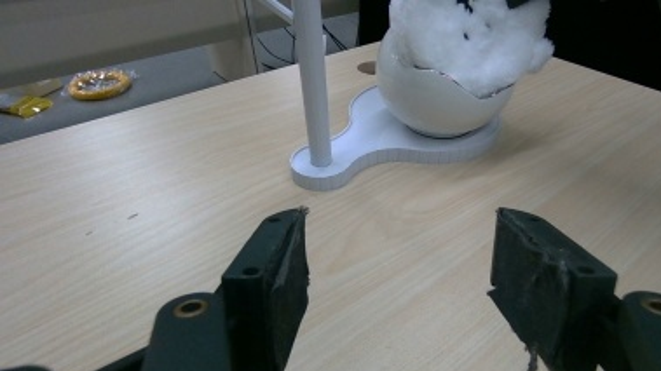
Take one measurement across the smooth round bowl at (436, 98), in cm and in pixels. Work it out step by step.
Physical size ≈ 11.6 cm
Edges: (375, 71), (489, 119)
Size in pixels = √((489 − 375)² + (119 − 71)²) = 124 px
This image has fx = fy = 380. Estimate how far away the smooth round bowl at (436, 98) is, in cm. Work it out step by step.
Distance = focal length × physical size / size in pixels = 380 × 11.6 / 124 = 35.5 cm
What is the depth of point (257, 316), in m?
0.072
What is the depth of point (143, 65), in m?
2.100
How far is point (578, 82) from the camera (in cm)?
52.3
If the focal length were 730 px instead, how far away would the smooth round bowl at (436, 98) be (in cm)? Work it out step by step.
Distance = focal length × physical size / size in pixels = 730 × 11.6 / 124 = 68.3 cm
